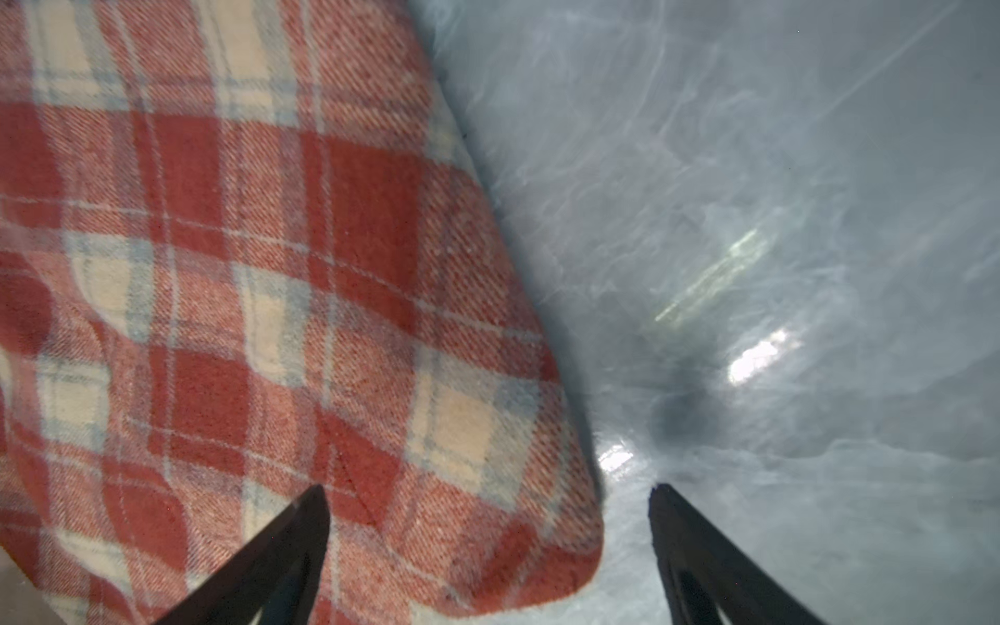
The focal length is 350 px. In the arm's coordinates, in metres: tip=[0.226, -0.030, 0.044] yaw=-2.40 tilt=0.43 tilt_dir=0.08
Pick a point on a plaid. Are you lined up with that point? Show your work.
Plaid: pixel (269, 324)
Spot straight below the gripper: (502, 463)
Gap right in the picture ≈ -0.099 m
Gap up in the picture ≈ 0.032 m
Picture right, in the arm's axes = (cos(yaw), sin(yaw)) = (cos(-2.40), sin(-2.40)) = (-0.737, -0.675)
Picture up, in the arm's axes = (-sin(yaw), cos(yaw)) = (0.675, -0.737)
Move = gap right × picture right + gap up × picture up = -0.099 × (-0.737, -0.675) + 0.032 × (0.675, -0.737) = (0.095, 0.043) m
New position = tip + move = (0.226, -0.030) + (0.095, 0.043) = (0.321, 0.013) m
Length of the move = √(0.095² + 0.043²) = 0.104 m
Lined up (within 0.02 m)? 0.104 ≥ 0.02, so no
